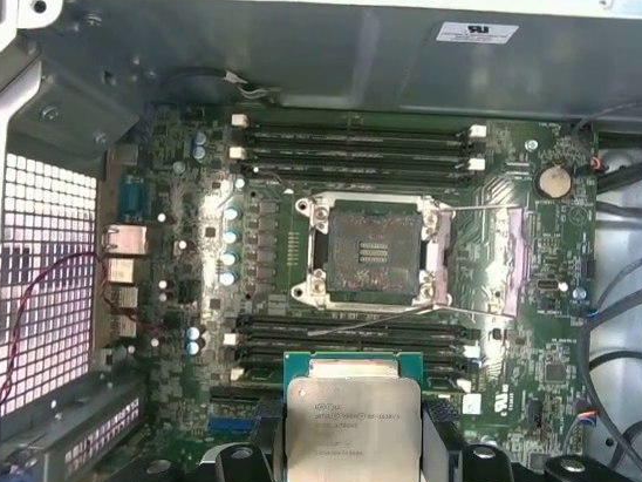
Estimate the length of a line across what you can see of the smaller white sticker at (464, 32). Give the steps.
True size ≈ 3.1 cm
Endpoints: (438, 31), (513, 35)
Apparent size = √((513 - 438)² + (35 - 31)²) = 75 px
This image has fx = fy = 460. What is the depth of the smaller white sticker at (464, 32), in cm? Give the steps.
Distance = focal length × true size / apparent size = 460 × 3.1 / 75 = 19.0 cm
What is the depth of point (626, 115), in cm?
28.6
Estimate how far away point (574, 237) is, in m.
0.301
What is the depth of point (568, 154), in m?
0.302
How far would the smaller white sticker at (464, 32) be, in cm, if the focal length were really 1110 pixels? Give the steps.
Distance = focal length × true size / apparent size = 1110 × 3.1 / 75 = 45.9 cm
